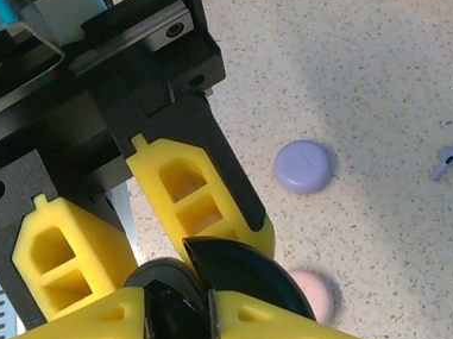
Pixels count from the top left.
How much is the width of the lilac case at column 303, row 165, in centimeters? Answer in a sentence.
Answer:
In reality, the lilac case at column 303, row 165 is 5.0 cm wide.
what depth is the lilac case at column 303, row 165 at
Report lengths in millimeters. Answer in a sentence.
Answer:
The lilac case at column 303, row 165 has a depth from the camera of 402 mm.
